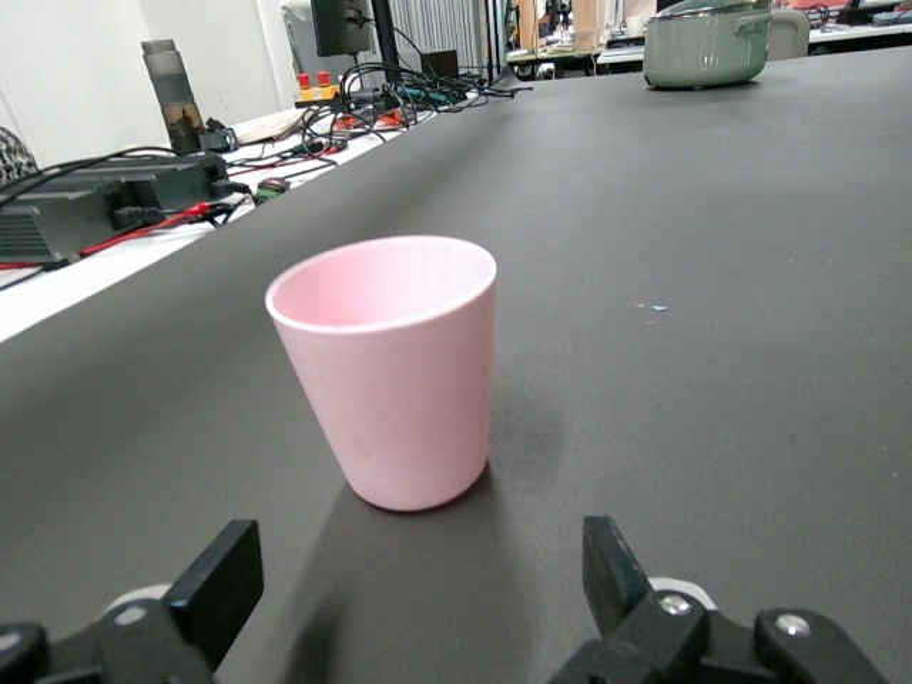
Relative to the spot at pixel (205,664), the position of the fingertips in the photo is higher.
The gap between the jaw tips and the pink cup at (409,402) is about 46 millimeters.
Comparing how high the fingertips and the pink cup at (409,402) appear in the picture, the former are lower.
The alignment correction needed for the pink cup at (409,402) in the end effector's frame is 5 millimeters to the left and 45 millimeters up.
